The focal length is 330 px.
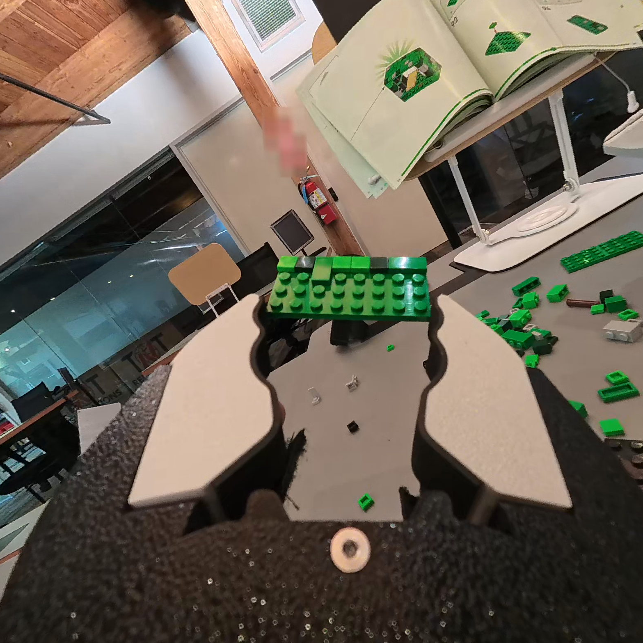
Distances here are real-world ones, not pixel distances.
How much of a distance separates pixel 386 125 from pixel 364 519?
39.8 cm

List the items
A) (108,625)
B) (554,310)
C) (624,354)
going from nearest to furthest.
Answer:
(108,625)
(624,354)
(554,310)

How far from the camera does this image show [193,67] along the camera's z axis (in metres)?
3.362

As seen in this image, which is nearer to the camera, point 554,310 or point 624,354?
point 624,354

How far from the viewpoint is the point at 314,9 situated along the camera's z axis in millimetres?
3127

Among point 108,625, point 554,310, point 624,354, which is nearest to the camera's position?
point 108,625

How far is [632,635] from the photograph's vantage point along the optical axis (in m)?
0.041

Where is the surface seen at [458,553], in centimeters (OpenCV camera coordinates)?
(2.1, 3.4, 4.8)

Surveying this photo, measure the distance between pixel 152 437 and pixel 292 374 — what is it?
431 millimetres

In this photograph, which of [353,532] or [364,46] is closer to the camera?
[353,532]

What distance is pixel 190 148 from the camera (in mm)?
3606

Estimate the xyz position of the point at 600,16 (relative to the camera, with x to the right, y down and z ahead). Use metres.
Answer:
(0.305, -0.332, 0.334)

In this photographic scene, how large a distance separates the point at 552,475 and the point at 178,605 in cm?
6.6

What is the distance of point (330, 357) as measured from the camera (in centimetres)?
46.6

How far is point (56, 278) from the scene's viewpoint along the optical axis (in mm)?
4226

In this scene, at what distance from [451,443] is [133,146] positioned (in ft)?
14.657

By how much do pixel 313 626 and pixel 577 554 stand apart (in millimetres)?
42

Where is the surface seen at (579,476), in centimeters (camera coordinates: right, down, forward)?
(5.0, 3.0, 6.0)

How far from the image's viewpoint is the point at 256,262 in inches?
110.53

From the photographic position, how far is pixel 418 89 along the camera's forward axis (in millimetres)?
357

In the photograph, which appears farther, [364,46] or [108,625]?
[364,46]

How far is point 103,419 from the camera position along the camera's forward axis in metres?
2.801

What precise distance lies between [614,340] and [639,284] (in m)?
0.069
